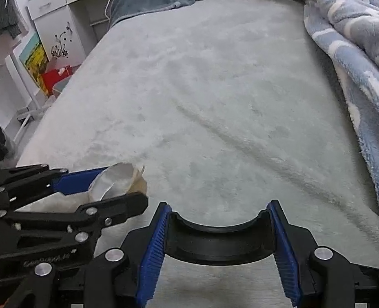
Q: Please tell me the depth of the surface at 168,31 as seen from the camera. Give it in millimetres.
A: 565 millimetres
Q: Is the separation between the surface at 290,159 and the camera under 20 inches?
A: Yes
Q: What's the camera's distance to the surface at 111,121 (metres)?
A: 0.324 metres
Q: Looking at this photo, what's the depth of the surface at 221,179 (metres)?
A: 0.223 metres
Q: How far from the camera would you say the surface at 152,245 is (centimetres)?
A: 9.0 centimetres
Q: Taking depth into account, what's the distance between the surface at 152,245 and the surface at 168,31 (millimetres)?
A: 582 millimetres
